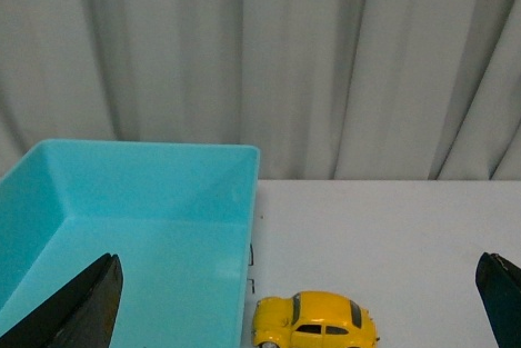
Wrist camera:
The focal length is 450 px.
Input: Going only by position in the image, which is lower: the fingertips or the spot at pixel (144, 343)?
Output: The spot at pixel (144, 343).
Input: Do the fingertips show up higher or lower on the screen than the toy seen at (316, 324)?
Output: Higher.
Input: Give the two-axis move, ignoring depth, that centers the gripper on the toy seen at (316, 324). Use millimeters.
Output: 43 millimetres right and 223 millimetres down.
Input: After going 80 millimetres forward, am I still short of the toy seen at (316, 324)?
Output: Yes
